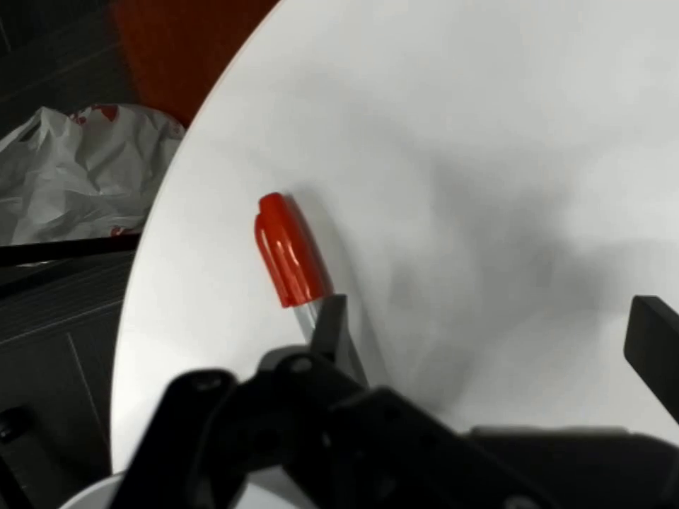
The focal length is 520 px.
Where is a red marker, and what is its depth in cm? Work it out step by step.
Position in the image: (281, 237)
Edge pixels: (270, 274), (316, 256)
Size in the image = √((316 − 270)² + (274 − 256)²) = 49 px
Physical size ≈ 2.1 cm
Depth = focal length × physical size ÷ size in the image = 520 × 2.1 ÷ 49 = 22.3 cm
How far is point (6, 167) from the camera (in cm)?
84.1
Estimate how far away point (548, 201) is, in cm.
21.1
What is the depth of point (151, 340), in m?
0.263
